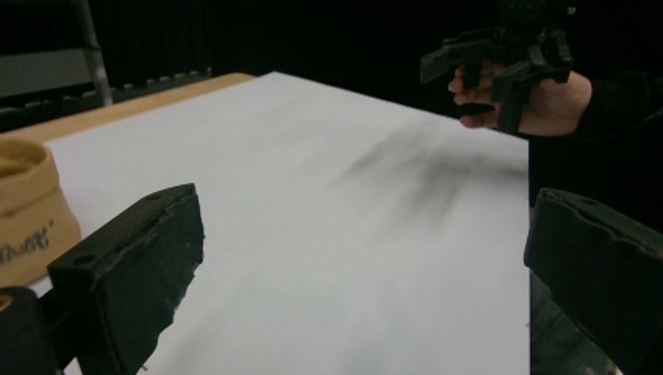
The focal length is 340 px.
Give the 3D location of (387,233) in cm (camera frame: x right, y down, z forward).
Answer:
(5.1, 4.2, 31.5)

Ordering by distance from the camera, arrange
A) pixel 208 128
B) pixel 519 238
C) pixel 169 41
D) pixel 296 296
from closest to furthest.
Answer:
pixel 296 296 < pixel 519 238 < pixel 208 128 < pixel 169 41

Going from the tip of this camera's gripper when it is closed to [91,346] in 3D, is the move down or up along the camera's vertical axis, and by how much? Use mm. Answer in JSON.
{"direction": "down", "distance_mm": 19}

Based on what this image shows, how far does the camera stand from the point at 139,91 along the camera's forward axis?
2075 millimetres

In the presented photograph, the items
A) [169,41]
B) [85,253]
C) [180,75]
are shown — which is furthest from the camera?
[180,75]

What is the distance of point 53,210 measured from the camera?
221mm

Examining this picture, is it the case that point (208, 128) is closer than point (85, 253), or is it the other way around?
point (85, 253)

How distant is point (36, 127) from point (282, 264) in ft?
1.352

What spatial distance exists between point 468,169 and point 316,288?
291mm

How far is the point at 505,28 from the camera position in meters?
0.343

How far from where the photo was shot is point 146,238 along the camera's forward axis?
0.066 m

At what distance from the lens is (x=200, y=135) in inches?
17.14

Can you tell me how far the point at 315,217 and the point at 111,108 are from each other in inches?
16.00

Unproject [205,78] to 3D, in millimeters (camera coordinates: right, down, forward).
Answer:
(-907, -787, 2440)

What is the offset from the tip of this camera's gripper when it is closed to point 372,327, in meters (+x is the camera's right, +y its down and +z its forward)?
(0.018, 0.087, 0.115)

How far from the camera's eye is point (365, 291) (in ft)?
0.833

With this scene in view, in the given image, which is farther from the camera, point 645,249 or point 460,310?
point 460,310

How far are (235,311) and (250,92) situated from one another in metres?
0.447

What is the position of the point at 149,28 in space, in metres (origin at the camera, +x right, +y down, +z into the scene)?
(-1.113, -0.972, 2.058)

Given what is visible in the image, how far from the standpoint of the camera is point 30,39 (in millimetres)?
1482

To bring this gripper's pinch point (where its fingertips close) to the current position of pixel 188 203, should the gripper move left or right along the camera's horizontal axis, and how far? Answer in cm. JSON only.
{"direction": "left", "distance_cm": 4.5}

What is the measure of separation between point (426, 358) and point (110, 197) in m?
0.296

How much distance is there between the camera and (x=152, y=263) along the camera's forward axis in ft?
0.223

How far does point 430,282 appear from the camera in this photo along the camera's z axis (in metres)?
0.270

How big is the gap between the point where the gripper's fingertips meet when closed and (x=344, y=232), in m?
0.198

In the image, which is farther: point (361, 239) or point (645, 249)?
point (361, 239)

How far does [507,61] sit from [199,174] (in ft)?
1.112
